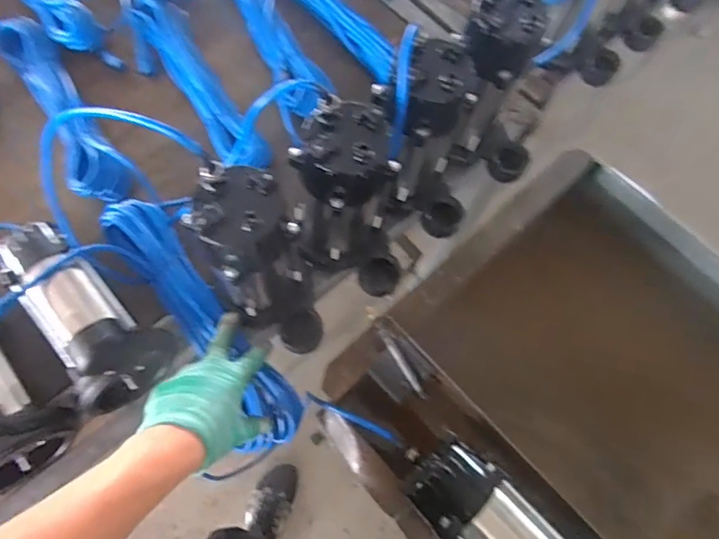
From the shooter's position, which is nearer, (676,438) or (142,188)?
(142,188)

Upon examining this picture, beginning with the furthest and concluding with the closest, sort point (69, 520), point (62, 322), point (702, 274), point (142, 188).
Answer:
point (702, 274)
point (142, 188)
point (62, 322)
point (69, 520)

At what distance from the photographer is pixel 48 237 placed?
57.0 cm

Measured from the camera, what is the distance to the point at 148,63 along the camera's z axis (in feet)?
2.493

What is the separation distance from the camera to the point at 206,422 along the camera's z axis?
1.509 feet

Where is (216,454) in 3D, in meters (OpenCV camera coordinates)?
(-0.141, 0.181, 0.471)

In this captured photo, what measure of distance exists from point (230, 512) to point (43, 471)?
859mm

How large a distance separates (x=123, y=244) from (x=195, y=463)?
0.292 meters

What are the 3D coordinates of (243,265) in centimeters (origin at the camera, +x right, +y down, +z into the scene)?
(-11.1, -0.3, 45.8)

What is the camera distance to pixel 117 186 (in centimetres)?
65.8

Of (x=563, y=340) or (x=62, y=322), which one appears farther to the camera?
(x=563, y=340)

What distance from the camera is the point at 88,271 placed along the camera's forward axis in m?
0.563

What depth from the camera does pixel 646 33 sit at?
814 mm

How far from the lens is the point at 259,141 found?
70.2 centimetres

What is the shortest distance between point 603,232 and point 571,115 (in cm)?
138.3

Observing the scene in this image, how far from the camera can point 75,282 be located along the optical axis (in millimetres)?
554

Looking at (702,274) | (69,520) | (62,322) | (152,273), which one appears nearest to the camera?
(69,520)

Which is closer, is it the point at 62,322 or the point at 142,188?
the point at 62,322

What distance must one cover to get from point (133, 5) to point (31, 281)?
0.479 metres

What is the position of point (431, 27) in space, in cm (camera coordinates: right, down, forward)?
(11.8, -40.4, 82.9)

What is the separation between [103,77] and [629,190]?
0.821 m

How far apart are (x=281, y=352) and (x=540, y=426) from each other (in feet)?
1.990

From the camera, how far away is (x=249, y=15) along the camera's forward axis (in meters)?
0.788
